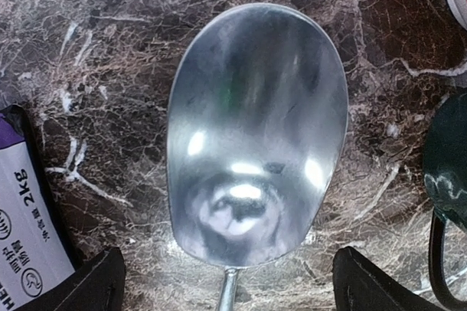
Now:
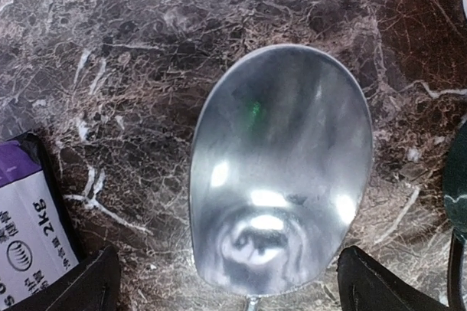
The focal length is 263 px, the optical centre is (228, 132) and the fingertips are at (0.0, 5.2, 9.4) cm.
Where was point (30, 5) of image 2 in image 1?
out of view
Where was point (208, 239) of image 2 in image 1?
[186, 208]
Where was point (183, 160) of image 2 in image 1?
[164, 129]
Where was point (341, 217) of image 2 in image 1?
[319, 185]
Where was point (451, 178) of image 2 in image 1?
[431, 156]
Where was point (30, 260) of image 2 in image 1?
[9, 229]
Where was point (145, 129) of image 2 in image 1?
[127, 99]
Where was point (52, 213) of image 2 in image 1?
[33, 184]
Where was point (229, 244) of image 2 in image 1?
[207, 214]
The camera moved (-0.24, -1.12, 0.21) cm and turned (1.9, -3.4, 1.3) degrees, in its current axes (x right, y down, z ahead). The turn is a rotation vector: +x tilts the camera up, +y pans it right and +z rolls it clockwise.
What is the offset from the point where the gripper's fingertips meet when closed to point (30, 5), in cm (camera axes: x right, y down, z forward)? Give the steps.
Same point in image 1: out of view, so can't triangulate
Depth ≈ 14.9 cm
Right of the camera ≈ -15.6 cm
Down from the camera ≈ -10.0 cm
From the fingertips = (right, down, depth) - fingertips = (-15.6, -10.0, 14.9) - (0.0, 5.2, 9.4) = (-15.6, -15.2, 5.5) cm
If I closed now, would that point be between the fingertips? no
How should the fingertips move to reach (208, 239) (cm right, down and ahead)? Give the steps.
Same point in image 1: (186, 208)
Lens distortion: too large to triangulate
Depth ≈ 9.2 cm
Right of the camera ≈ -0.7 cm
Down from the camera ≈ 4.0 cm
From the fingertips = (right, down, depth) - fingertips = (-0.7, 4.0, 9.2) - (0.0, 5.2, 9.4) = (-0.7, -1.2, -0.2) cm
If I closed now, would that point be between the fingertips? maybe
